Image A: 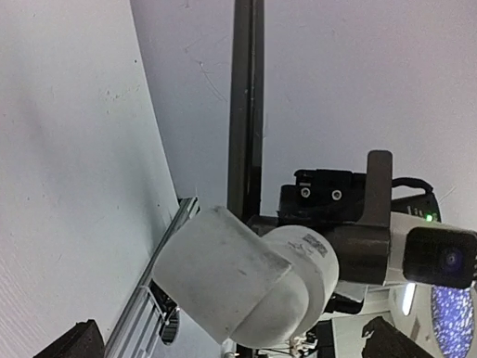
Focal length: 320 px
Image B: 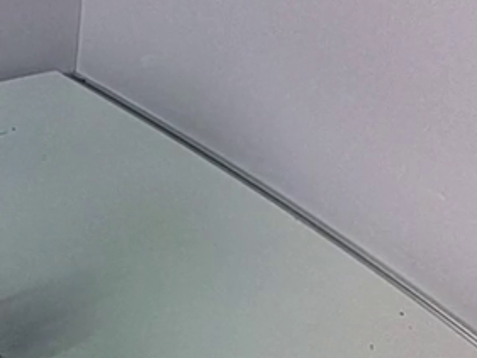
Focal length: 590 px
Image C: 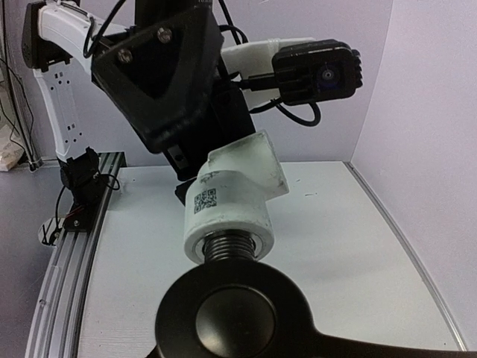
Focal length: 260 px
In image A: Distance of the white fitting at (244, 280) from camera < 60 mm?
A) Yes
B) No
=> B
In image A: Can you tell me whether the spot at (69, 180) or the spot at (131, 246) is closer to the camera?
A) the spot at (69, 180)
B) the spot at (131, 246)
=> A
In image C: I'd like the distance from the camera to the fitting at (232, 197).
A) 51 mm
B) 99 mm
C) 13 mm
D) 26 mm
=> B
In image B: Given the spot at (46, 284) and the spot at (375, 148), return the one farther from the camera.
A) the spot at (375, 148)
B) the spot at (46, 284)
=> A
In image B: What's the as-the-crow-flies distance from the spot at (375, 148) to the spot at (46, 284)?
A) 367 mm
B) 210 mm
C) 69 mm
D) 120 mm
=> A
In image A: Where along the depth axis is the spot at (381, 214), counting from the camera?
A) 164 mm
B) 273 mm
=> A
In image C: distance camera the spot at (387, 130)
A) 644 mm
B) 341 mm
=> A
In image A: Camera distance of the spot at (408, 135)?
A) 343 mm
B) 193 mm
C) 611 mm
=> C
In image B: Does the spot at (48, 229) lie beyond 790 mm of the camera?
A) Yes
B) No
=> B
